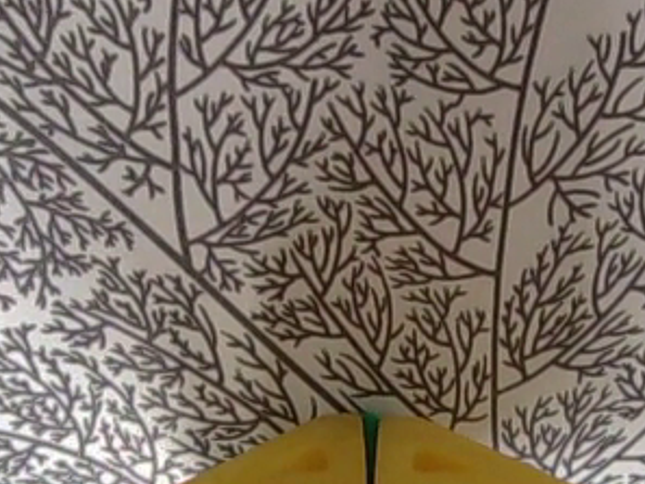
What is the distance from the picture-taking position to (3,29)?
7.7 centimetres

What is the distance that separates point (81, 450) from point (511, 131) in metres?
0.058

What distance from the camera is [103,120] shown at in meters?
0.081

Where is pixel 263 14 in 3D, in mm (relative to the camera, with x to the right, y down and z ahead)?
(-5, -21, 78)

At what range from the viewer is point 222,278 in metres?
0.088

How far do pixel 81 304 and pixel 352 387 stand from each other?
30 mm

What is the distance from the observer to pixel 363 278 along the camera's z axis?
0.089 m

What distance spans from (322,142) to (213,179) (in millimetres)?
11

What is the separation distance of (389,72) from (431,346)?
0.030 meters

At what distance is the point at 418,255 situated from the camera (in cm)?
8.8

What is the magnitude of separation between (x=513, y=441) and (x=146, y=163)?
0.168 feet

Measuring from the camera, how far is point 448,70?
0.263 ft

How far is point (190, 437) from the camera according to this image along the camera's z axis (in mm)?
96

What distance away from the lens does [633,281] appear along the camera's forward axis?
3.55 inches

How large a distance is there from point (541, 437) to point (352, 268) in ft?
0.100

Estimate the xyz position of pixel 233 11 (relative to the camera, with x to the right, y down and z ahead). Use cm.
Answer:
(-0.8, -2.1, 7.7)

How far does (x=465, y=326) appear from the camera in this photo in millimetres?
92

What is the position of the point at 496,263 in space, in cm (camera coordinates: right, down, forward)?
(1.8, 0.2, 8.9)
